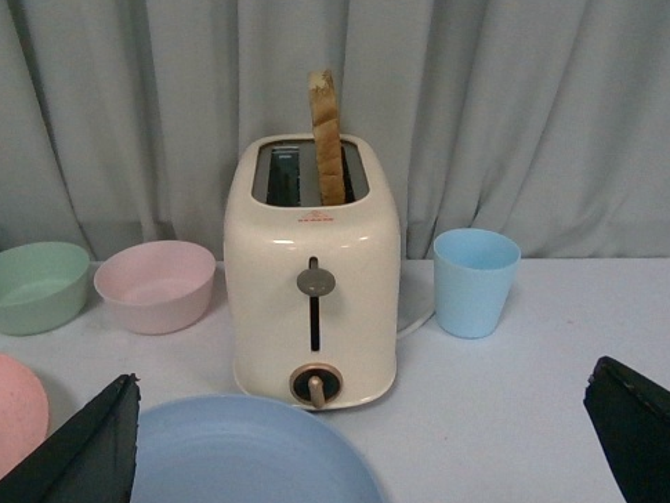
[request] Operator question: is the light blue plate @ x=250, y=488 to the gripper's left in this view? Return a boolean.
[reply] True
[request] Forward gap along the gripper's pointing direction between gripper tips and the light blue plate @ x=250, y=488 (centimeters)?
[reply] Around 17.0 cm to go.
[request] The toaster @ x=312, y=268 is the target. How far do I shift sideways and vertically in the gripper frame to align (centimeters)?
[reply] You'd move 0.2 cm to the right and 11.9 cm down.
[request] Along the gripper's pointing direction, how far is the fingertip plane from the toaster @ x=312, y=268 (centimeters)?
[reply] Around 23.1 cm to go.
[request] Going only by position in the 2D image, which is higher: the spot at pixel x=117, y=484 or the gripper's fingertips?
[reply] The gripper's fingertips are higher in the 2D image.
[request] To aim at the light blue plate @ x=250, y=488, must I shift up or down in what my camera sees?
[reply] Down in the wrist-cam view.
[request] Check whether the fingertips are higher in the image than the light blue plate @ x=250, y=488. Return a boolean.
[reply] True.
